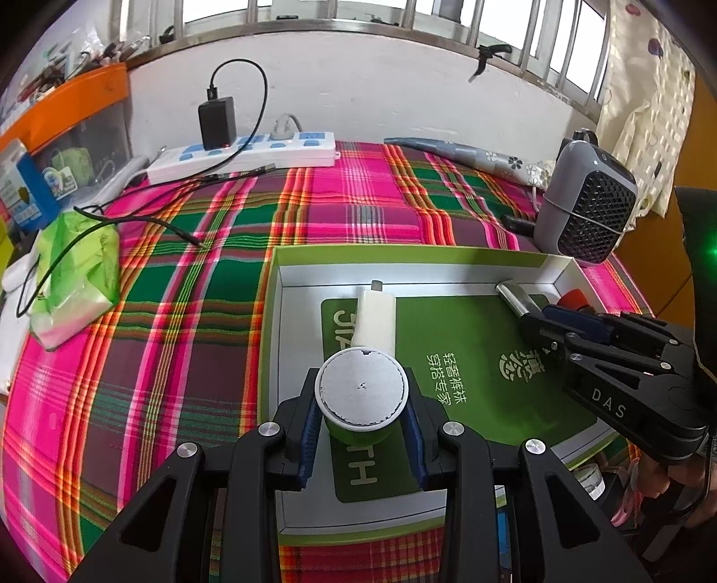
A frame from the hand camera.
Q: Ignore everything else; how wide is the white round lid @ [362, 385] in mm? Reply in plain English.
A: Looks like 33 millimeters.
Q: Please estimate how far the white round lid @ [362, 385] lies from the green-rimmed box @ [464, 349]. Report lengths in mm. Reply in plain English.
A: Roughly 90 millimeters.
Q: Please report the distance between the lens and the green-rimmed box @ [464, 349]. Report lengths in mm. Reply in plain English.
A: 160 millimeters, roughly.
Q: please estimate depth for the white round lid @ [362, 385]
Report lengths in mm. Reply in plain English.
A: Somewhere near 96 millimeters.
